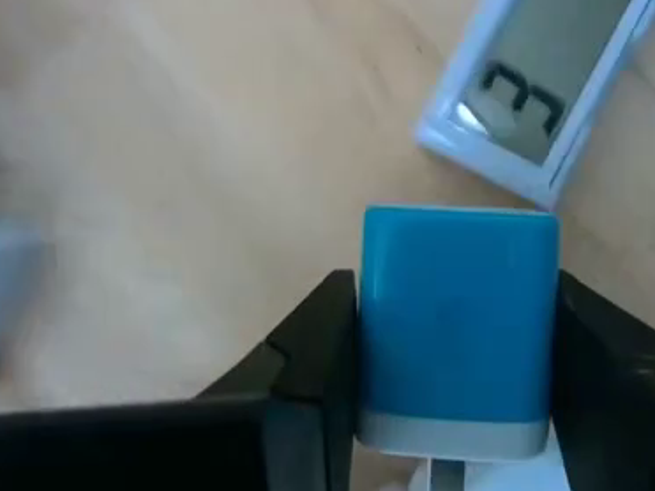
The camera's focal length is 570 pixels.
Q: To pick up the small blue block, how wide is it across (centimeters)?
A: 2.8
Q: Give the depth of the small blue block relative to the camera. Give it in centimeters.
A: 8.0
